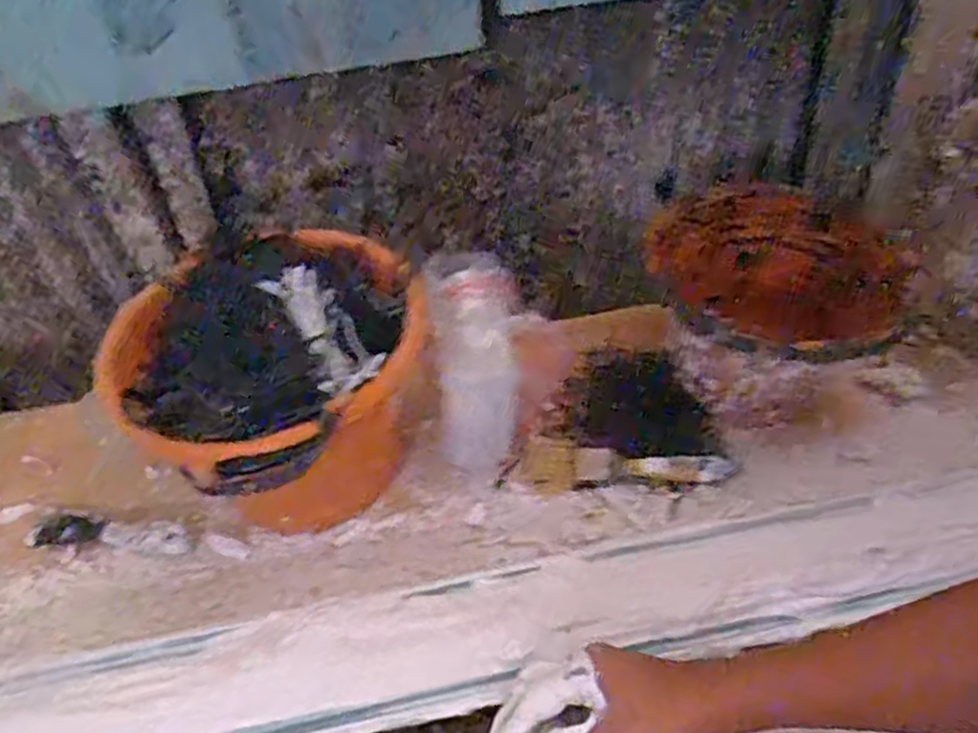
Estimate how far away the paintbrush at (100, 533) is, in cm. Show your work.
Edges: (32, 529), (193, 539)
Actual span parallel to the image plane ≈ 15.6 cm
Apparent span = √((193 - 32)² + (539 - 529)²) = 161 px
Focal length ≈ 760 px
Distance from the camera = focal length × actual span / apparent span = 760 × 15.6 / 161 = 73.6 cm
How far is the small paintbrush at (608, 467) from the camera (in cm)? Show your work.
Edges: (514, 464), (737, 464)
Actual span parallel to the image plane ≈ 22.0 cm
Apparent span = 737 - 514 = 223 px
Distance from the camera = focal length × actual span / apparent span = 760 × 22.0 / 223 = 75.0 cm
